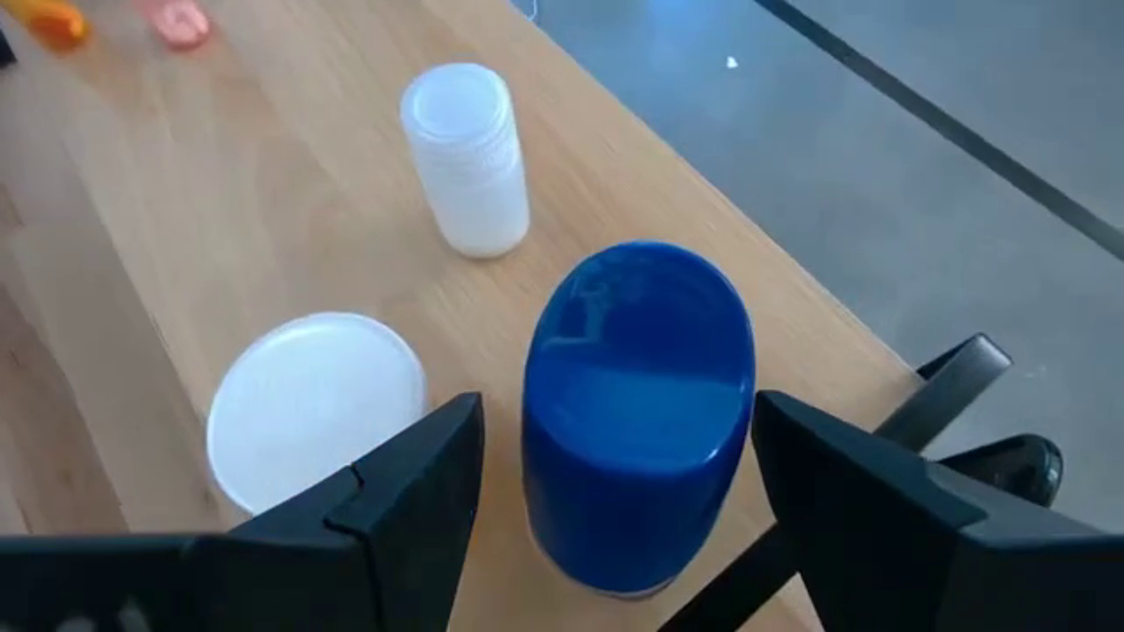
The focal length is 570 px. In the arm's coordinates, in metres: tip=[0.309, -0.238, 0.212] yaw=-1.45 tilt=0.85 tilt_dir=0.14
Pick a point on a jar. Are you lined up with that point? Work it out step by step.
Jar: pixel (636, 408)
Going straight down, the gripper lands at: (629, 412)
Gap right in the image ≈ 0.001 m
Gap up in the image ≈ -0.004 m
Image right, in the arm's axes = (cos(yaw), sin(yaw)) = (cos(-1.45), sin(-1.45)) = (0.121, -0.993)
Image up, in the arm's axes = (-sin(yaw), cos(yaw)) = (0.993, 0.121)
Move = gap right × image right + gap up × image up = 0.001 × (0.121, -0.993) + (-0.004) × (0.993, 0.121) = (-0.004, -0.001) m
New position = tip + move = (0.309, -0.238) + (-0.004, -0.001) = (0.305, -0.239) m
Distance to move = √((-0.004)² + (-0.001)²) = 0.004 m
Lined up (within 0.02 m)? 0.004 < 0.02, so yes
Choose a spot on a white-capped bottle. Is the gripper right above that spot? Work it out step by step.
White-capped bottle: pixel (466, 162)
Going straight down, the gripper lands at: (629, 412)
Gap right in the image ≈ -0.042 m
Gap up in the image ≈ 0.080 m
Image right, in the arm's axes = (cos(yaw), sin(yaw)) = (cos(-1.45), sin(-1.45)) = (0.121, -0.993)
Image up, in the arm's axes = (-sin(yaw), cos(yaw)) = (0.993, 0.121)
Move = gap right × image right + gap up × image up = -0.042 × (0.121, -0.993) + 0.080 × (0.993, 0.121) = (0.074, 0.051) m
New position = tip + move = (0.309, -0.238) + (0.074, 0.051) = (0.383, -0.187) m
Distance to move = √(0.074² + 0.051²) = 0.090 m
Lined up (within 0.02 m)? 0.090 ≥ 0.02, so no
